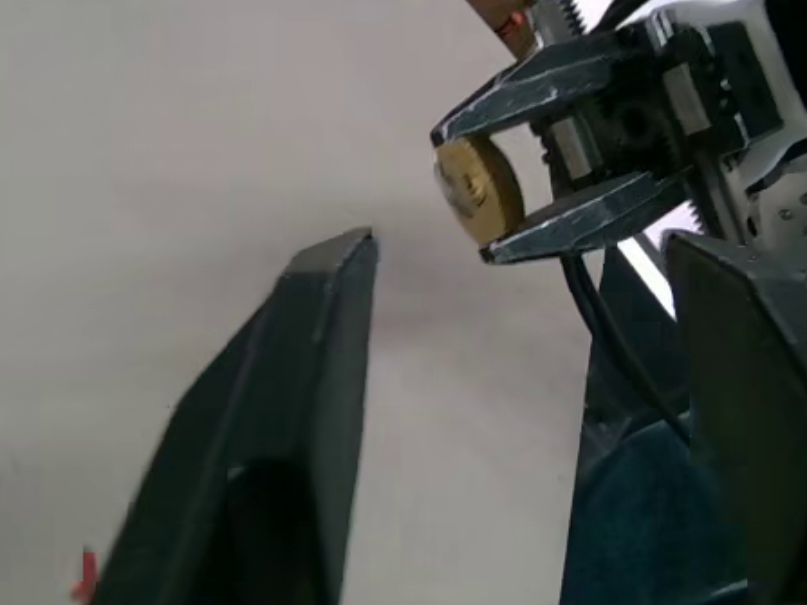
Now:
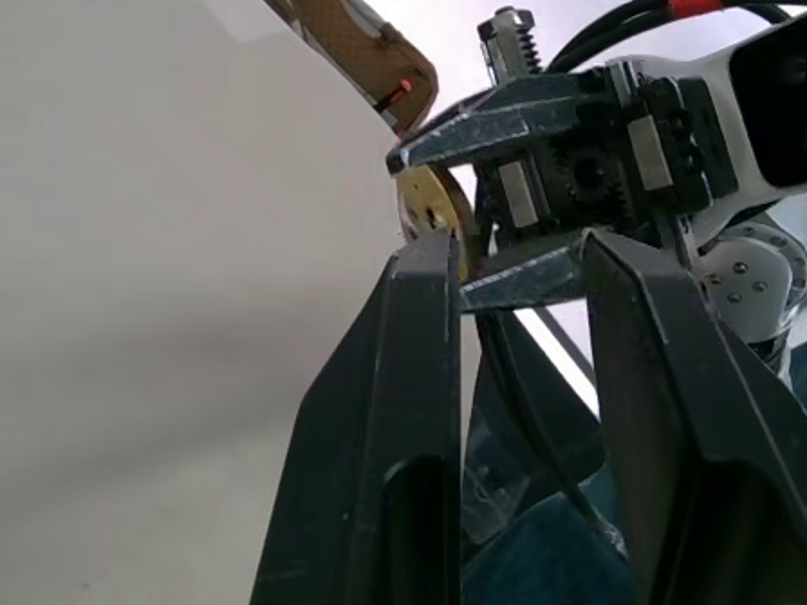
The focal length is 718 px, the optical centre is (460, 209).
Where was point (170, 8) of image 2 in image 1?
out of view
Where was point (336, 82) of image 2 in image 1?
[456, 4]
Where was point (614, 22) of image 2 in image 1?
moved
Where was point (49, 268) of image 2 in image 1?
[210, 153]
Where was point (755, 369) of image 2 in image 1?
on the gripper
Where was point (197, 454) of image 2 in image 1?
hidden
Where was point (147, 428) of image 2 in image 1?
hidden
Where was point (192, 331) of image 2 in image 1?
[336, 221]
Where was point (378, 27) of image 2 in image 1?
out of view
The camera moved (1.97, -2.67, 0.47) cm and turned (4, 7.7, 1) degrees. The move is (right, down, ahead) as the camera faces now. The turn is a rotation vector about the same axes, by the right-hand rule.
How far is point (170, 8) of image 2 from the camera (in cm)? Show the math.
Same point in image 1: out of view, so can't triangulate
Depth by eye ≈ 55.3 cm
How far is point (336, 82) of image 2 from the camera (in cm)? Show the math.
Same point in image 1: (456, 4)
Lens distortion: small
Corrected for the turn = (456, 4) rotated by (-4, -7.7, -1) degrees = (357, 56)
Parallax in y = 56 - 82 = -26 px
Pixels from centre = 56 - 209 = -153 px
Depth = (focal length · move down - pixels from centre · move ahead) / parallax = (718 · (-2.67) - (-153) · 0.47) / (-26) = (-1917.06 - (-71.91)) / (-26) = -1845.15 / (-26) = 71.0 cm
